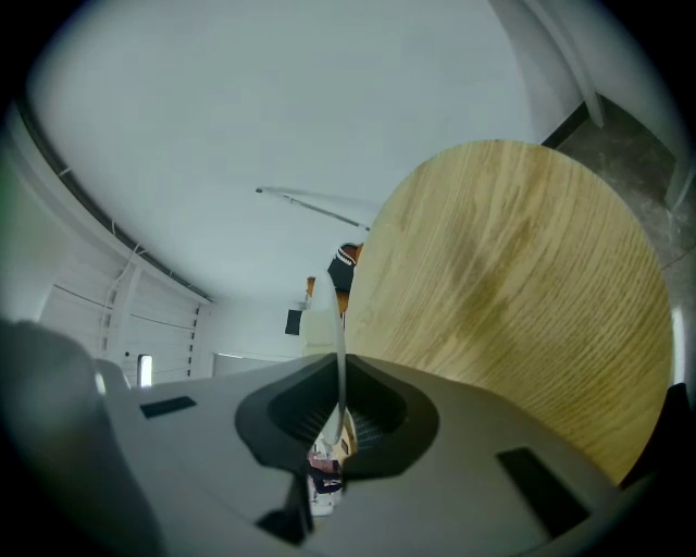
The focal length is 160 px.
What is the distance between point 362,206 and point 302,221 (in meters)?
0.344

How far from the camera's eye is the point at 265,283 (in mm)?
1832

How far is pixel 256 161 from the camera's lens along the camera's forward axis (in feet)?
1.727

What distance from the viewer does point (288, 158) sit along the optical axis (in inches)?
20.90

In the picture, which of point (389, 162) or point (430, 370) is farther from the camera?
point (389, 162)

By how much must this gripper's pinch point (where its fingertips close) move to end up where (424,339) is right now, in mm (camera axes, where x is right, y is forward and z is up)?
(103, 75, -26)

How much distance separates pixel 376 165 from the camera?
563 mm

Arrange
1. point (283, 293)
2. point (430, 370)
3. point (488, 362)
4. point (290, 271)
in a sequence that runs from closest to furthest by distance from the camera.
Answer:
point (488, 362) < point (430, 370) < point (290, 271) < point (283, 293)

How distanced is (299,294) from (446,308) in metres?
2.204

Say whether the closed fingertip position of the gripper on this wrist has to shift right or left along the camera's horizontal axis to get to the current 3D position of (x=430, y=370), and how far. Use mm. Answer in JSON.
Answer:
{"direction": "right", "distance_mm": 103}

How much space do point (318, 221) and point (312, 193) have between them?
0.196m

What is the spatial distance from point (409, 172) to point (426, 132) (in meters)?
0.175

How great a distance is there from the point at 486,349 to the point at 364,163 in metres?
0.669

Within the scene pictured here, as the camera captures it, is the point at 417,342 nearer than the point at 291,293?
Yes

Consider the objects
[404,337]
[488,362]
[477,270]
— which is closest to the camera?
[488,362]

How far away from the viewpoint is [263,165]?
0.550 metres

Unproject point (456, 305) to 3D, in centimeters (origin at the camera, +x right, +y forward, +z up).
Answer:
(11.2, 14.8, -3.0)

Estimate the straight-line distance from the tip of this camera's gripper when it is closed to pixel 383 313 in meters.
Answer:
0.208

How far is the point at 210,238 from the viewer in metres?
0.992

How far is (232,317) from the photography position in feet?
8.657

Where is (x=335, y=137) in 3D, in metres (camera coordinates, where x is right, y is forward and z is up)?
(-0.035, 0.463, 0.471)

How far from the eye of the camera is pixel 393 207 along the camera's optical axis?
1.055ft

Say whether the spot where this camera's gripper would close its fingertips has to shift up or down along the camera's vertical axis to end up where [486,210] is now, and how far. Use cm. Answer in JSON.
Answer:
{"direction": "up", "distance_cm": 11.4}

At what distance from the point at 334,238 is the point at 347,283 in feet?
1.712

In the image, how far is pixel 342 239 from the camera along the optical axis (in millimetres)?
1044

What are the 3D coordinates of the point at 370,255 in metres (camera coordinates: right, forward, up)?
(0.063, 0.417, 0.052)

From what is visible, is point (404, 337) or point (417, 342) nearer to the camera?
point (417, 342)
